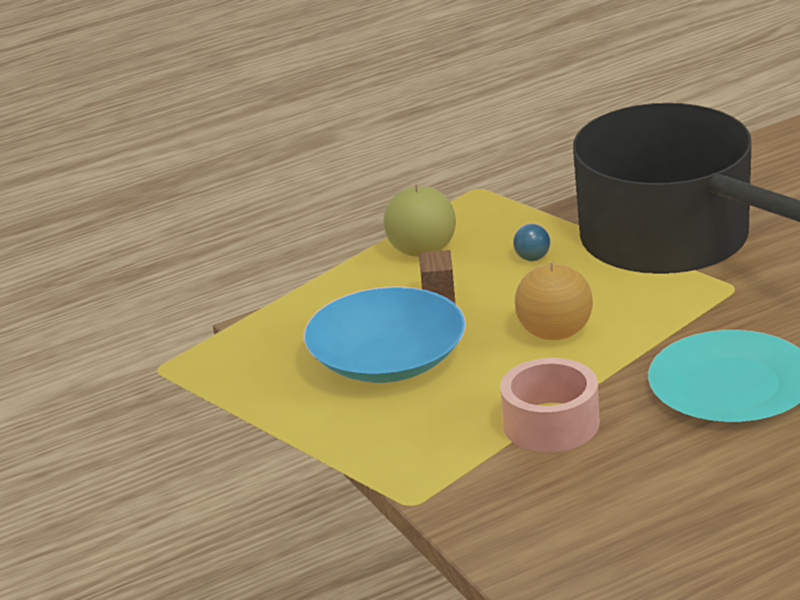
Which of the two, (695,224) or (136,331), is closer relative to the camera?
(695,224)

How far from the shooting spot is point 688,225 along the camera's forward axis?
2.349m

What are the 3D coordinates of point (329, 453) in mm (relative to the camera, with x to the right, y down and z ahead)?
(-71, 154, 2140)

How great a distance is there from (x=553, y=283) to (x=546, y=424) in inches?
8.07

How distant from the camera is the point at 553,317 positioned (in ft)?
7.345

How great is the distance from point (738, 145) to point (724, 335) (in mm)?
298

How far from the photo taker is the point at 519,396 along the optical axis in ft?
7.091

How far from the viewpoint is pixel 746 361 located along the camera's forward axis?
87.05 inches

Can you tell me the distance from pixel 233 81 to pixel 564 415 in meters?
2.407

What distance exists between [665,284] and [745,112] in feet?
5.801

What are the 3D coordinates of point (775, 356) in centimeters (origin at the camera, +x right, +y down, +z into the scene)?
(38.7, 5.8, 220.4)

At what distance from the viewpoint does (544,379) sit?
216.8cm

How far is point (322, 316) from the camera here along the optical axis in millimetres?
2300

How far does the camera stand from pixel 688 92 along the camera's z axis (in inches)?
163.49

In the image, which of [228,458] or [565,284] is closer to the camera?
[565,284]

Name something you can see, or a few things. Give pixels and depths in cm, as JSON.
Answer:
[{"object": "bowl", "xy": [385, 333], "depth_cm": 231.6}, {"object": "pot", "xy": [674, 210], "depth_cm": 233.7}]

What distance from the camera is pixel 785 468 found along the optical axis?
80.88 inches
